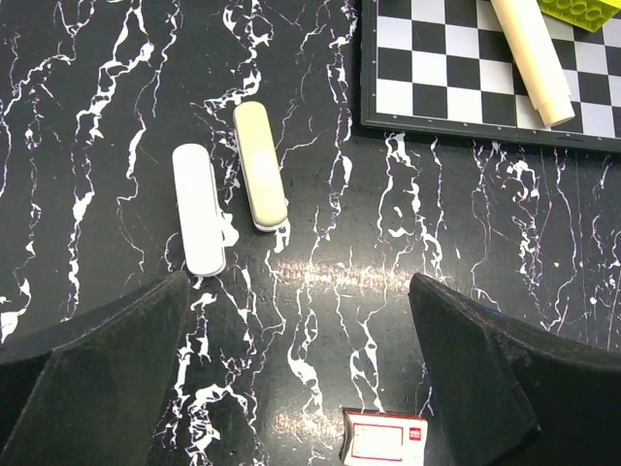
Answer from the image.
The long white rounded plastic stapler @ (195, 179) has a width of 0.032 metres.
